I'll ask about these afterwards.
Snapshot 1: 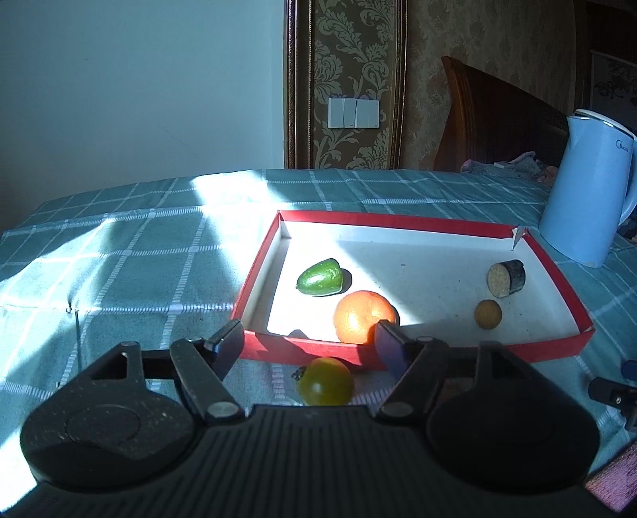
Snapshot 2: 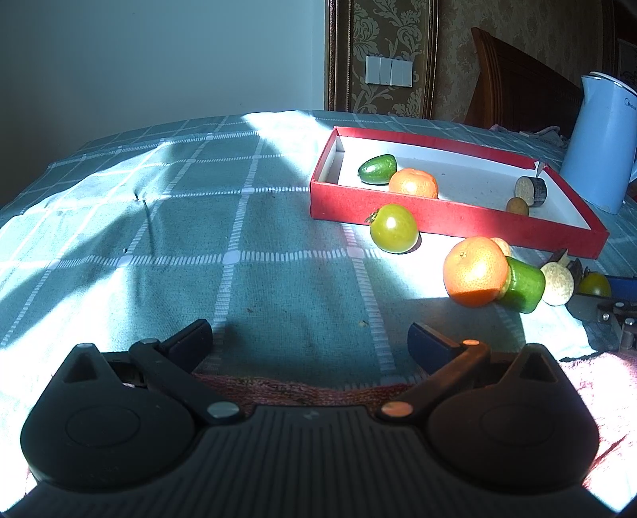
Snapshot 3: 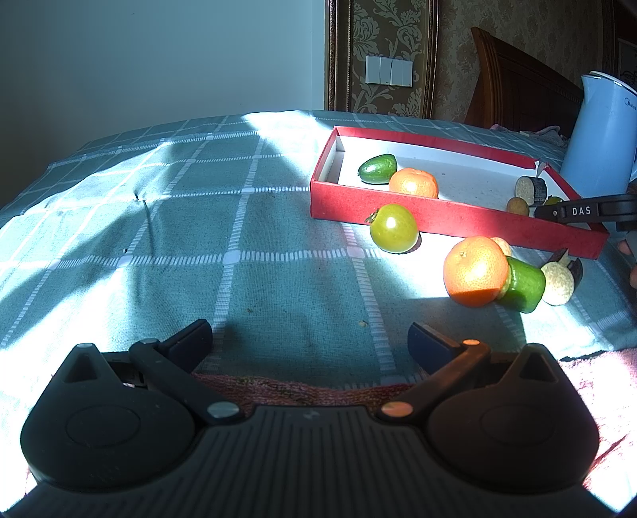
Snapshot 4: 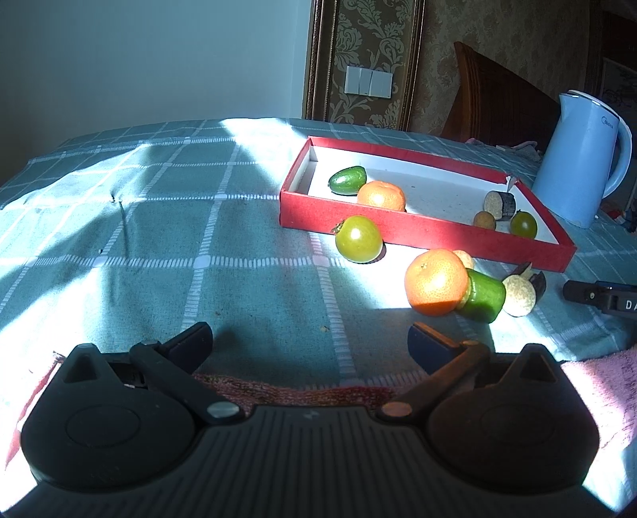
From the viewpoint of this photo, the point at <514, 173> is fifty-four centimetres away.
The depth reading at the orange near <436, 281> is seventeen centimetres.
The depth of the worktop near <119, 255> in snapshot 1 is thirty-one centimetres.
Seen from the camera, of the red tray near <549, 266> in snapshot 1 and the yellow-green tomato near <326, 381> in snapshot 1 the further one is the red tray.
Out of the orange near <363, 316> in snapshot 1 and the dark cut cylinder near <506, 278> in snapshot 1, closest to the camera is the orange.
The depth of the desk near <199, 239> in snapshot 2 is twenty-two centimetres.
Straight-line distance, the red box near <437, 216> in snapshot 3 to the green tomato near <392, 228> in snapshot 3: five centimetres.
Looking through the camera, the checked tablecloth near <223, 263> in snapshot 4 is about twenty-one centimetres away.
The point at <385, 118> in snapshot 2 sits fifty-seven centimetres from the camera.
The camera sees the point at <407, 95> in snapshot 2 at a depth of eighty-four centimetres.
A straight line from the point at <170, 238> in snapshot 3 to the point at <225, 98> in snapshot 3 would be sixty-seven centimetres long.
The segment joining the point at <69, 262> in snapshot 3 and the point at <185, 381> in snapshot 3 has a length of twenty-two centimetres.
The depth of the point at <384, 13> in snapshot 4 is sixty-eight centimetres.
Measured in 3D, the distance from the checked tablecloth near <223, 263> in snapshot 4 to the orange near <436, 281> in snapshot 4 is fifteen centimetres.
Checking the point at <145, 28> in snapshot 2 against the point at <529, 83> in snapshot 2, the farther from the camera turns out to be the point at <529, 83> in snapshot 2.
